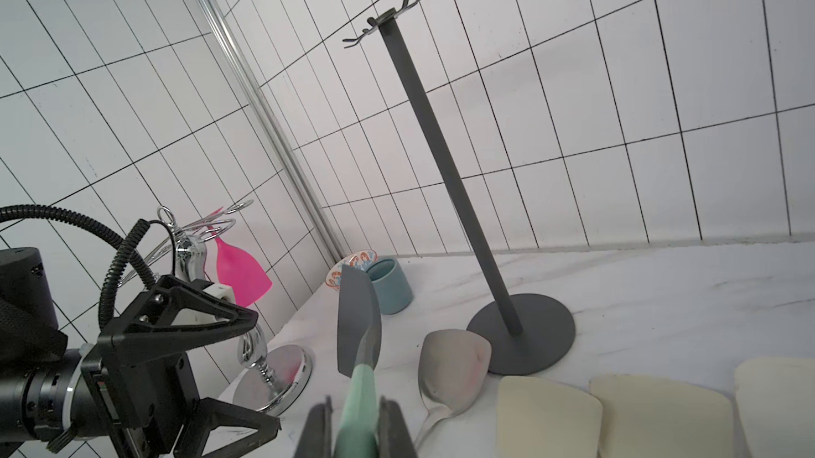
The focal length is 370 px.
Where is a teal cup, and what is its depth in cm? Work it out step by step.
Location: (385, 271)
Edges: (380, 258), (399, 311)
Apparent size = √((399 − 380)² + (311 − 258)²) = 56 px
Actual size ≈ 9.7 cm
Distance from the camera = focal length × actual size / apparent size = 370 × 9.7 / 56 = 64.1 cm
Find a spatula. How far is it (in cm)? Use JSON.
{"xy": [548, 414], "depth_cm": 35.1}
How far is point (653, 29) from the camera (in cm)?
42.9
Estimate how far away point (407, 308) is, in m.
0.671
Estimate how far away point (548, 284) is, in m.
0.549
